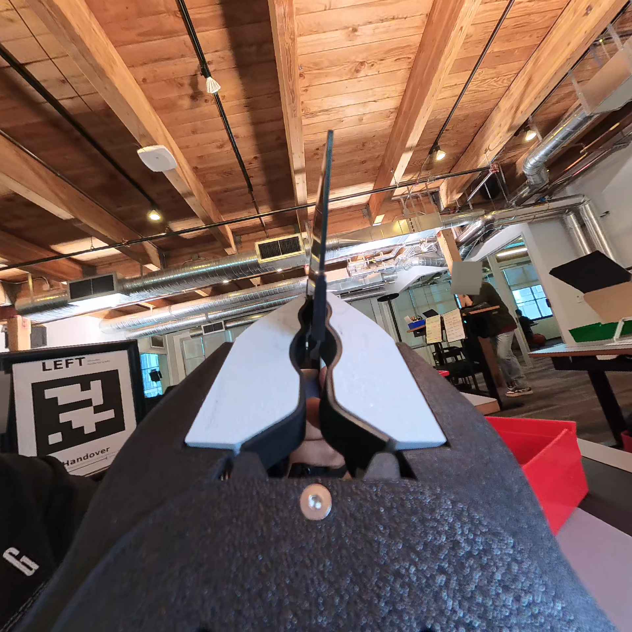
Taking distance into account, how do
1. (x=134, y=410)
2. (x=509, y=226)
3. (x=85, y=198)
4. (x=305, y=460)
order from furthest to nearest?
1. (x=509, y=226)
2. (x=85, y=198)
3. (x=134, y=410)
4. (x=305, y=460)

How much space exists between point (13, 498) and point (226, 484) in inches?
15.82

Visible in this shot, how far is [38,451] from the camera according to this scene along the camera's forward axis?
0.53m

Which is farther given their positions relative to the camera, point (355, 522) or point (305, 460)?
point (305, 460)

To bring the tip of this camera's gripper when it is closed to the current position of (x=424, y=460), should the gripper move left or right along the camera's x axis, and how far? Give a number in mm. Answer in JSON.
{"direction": "right", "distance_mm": 25}

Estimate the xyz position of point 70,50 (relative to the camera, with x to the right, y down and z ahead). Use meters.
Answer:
(-1.471, -1.589, 1.589)

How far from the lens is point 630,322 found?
171.4cm

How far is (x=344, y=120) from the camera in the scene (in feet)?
9.40

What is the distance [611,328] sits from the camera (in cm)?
181.7

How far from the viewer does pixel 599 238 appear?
3904 mm

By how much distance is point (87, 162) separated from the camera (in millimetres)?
2658

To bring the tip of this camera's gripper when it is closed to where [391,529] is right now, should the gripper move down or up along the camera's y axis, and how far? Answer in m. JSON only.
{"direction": "down", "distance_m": 0.046}

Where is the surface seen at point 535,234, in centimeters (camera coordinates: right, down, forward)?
(367.5, -136.7, 444.8)

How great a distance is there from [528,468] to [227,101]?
123.66 inches

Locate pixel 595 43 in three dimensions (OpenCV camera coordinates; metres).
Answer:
(2.639, -2.577, 2.505)

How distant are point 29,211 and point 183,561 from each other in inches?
179.07

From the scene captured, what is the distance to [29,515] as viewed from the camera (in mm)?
273

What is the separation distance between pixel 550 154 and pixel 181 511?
4.39 metres

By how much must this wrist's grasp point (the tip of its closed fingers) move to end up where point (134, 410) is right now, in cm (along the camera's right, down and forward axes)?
(-45.9, 24.9, 52.7)

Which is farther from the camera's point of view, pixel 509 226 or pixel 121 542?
pixel 509 226

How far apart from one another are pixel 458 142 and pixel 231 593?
4.69 metres

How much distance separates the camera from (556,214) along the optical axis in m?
4.25

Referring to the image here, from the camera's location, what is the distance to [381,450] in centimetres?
6.4

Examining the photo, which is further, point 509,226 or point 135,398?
point 509,226

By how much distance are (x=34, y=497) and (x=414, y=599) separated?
43.4cm

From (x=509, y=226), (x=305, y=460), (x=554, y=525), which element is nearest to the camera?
(x=305, y=460)

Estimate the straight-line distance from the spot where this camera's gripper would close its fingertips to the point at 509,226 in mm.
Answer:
6031
